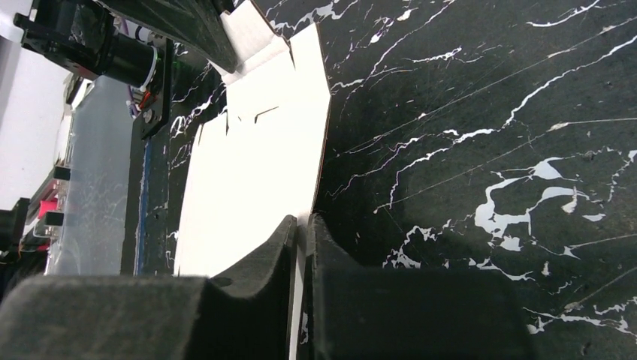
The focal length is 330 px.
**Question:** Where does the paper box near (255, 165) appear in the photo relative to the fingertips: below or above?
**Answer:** above

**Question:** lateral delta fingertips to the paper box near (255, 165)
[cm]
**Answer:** 3.1cm to the left

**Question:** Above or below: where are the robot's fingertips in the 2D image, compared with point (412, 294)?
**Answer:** above

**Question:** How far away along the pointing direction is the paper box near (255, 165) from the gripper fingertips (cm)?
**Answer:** 5.7cm

